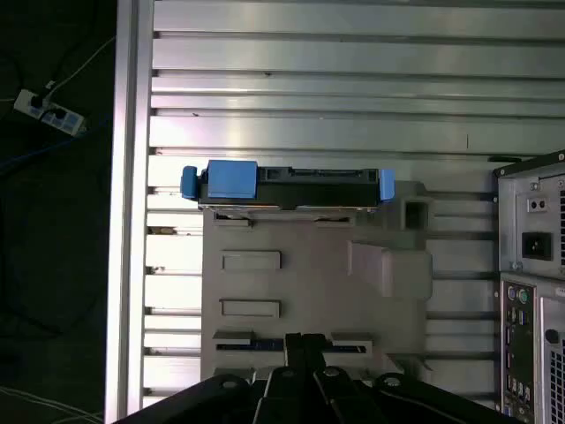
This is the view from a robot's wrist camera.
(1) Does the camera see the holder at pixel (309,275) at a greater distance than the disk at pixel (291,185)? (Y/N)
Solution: Y
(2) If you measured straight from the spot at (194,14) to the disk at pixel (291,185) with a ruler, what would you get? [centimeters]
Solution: 26.4
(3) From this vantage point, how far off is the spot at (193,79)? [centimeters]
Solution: 35.2
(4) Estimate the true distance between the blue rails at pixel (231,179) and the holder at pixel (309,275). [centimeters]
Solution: 17.4
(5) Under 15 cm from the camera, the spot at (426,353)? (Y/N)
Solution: N
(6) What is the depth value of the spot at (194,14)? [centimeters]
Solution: 35.3
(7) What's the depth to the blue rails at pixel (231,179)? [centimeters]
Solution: 18.9
